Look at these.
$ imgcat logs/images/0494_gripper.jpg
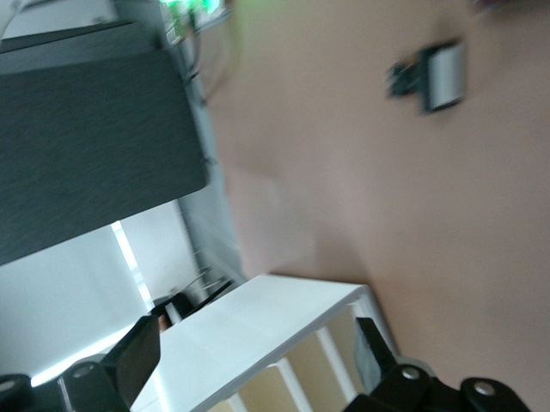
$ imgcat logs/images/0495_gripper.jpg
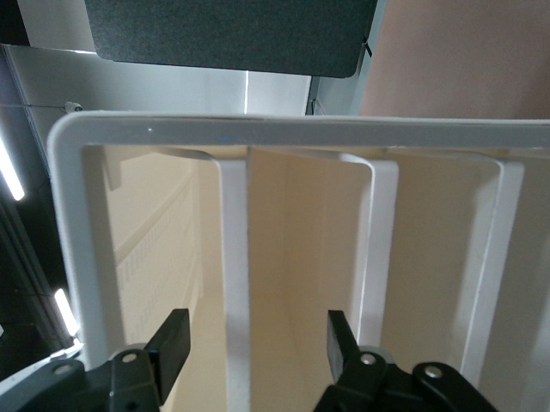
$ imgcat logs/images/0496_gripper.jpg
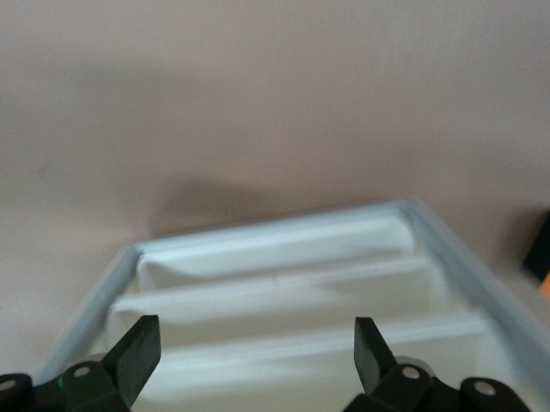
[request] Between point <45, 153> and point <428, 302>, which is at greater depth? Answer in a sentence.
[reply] The farther one is point <45, 153>.
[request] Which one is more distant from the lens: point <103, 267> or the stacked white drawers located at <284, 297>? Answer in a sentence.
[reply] Point <103, 267>, it's more distant.
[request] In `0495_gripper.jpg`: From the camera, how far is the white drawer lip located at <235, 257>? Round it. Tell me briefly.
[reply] About 15 centimetres from the camera.
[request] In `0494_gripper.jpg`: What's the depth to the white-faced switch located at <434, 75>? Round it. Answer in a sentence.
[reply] That's 25 centimetres.
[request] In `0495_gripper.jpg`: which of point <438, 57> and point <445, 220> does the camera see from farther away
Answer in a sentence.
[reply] My answer is point <438, 57>.
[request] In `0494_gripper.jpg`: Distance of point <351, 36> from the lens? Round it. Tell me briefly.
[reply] Looks like 34 centimetres.
